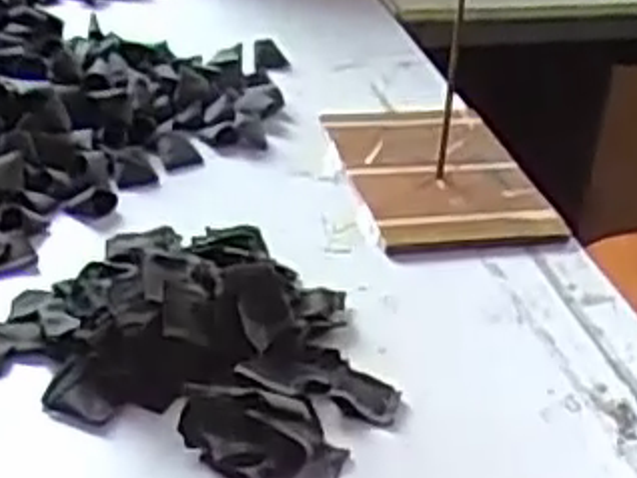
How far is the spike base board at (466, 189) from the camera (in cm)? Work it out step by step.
Endpoints: (320, 119), (568, 235)
True span ~ 28.2 cm
Apparent span = sqrt((568 - 320)**2 + (235 - 119)**2) = 274 px
Focal length ~ 1130 px
Distance = focal length * true span / apparent span = 1130 * 28.2 / 274 = 116.3 cm
